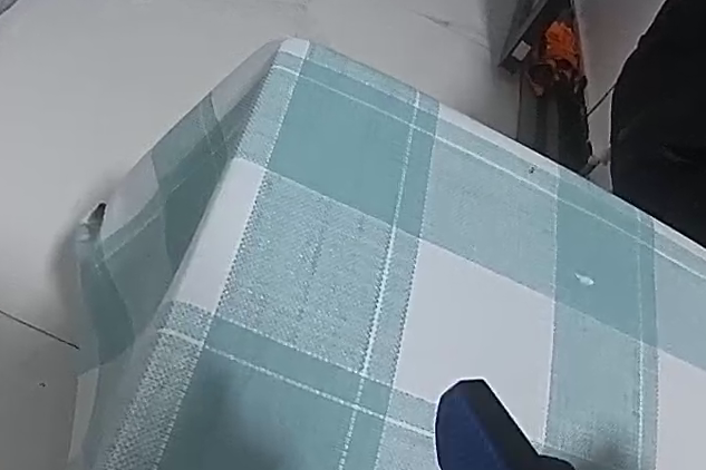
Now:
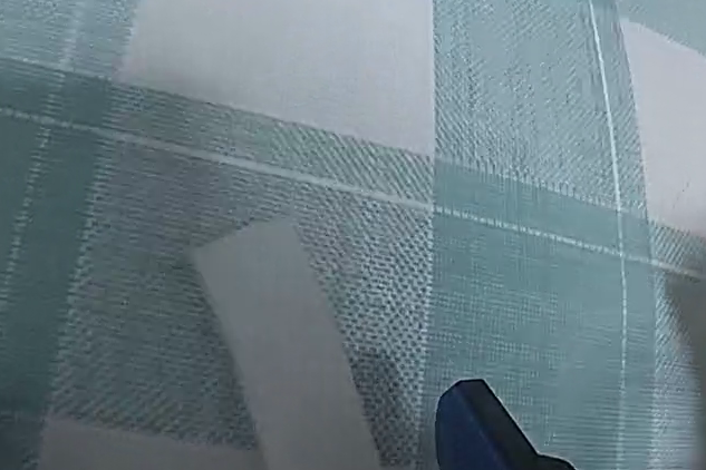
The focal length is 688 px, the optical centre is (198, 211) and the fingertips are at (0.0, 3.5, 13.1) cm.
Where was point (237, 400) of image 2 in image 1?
out of view
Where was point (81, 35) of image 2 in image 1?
[373, 355]
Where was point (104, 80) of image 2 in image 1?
[386, 386]
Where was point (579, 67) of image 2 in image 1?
[628, 387]
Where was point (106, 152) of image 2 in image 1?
[386, 429]
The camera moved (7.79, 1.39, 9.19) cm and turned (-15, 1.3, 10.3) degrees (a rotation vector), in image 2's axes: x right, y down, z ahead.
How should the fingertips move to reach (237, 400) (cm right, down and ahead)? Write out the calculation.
Same point in image 1: out of view, so can't triangulate
Estimated depth ≈ 11.5 cm
Right of the camera = (x − centre x) × depth ÷ focal length = (237 − 198) × 11.5 ÷ 688 = 0.7 cm
Down from the camera = (y − centre y) × depth ÷ focal length = (400 − 211) × 11.5 ÷ 688 = 3.2 cm
From the fingertips = (right, down, depth) − fingertips = (0.7, 3.2, 11.5) − (0.0, 3.5, 13.1) = (0.7, -0.3, -1.6) cm
Between the fingers? yes
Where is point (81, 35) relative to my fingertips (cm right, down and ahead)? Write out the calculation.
Same point in image 1: (373, 355)
Lens distortion: small
Corrected for the turn = (373, 355) rotated by (15, -1.3, -10.3) degrees = (361, 142)
Shift in x = 361 − 81 = 280 px
Pixels from centre = 361 − 198 = 163 px
Depth = (focal length × move right − pixels from centre × move ahead) ÷ shift = (688 × 7.79 − 163 × 9.19) ÷ 280 = (5359.52 − 1497.97) ÷ 280 = 3861.55 ÷ 280 = 13.8 cm
Right of the camera ≈ -2.4 cm
Down from the camera ≈ -3.7 cm
From the fingertips = (right, down, depth) − fingertips = (-2.4, -3.7, 13.8) − (0.0, 3.5, 13.1) = (-2.4, -7.2, 0.7) cm
Between the fingers? no
